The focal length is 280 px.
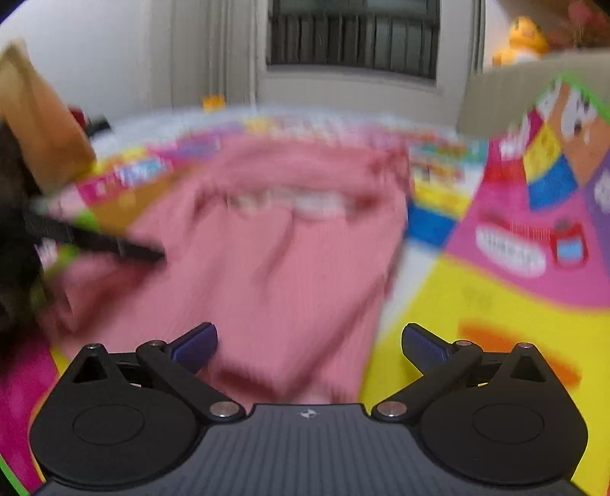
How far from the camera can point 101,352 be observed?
0.069m

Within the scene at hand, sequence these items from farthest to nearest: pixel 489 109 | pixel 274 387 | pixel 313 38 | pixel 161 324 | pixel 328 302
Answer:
1. pixel 313 38
2. pixel 489 109
3. pixel 328 302
4. pixel 161 324
5. pixel 274 387

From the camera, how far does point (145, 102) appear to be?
159.0 cm

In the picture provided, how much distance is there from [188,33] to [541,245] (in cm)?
265.9

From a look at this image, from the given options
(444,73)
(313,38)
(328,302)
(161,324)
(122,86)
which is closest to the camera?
(161,324)

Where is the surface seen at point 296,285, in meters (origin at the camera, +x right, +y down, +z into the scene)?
(-0.008, 0.017, 0.181)

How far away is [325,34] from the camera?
183.4 cm

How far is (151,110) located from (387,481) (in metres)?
2.319

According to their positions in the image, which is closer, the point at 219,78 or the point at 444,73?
the point at 444,73

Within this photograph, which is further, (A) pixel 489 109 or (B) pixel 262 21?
(B) pixel 262 21

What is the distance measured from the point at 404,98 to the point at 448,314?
7.143ft

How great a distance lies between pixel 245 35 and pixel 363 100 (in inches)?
46.13

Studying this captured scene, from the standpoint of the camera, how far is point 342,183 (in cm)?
29.5

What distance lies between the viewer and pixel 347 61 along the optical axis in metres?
1.922

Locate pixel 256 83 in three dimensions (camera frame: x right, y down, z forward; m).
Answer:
(-0.449, -1.512, 2.086)

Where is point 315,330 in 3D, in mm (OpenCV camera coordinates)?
(3, 38, 146)

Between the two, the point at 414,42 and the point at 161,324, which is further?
the point at 414,42

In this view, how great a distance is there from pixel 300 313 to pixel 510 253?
0.239 meters

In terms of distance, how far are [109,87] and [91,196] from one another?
1656 millimetres

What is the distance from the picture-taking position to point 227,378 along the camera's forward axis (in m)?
0.123

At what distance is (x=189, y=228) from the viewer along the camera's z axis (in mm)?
232

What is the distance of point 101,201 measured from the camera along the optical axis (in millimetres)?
352

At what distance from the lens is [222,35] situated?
71.81 inches
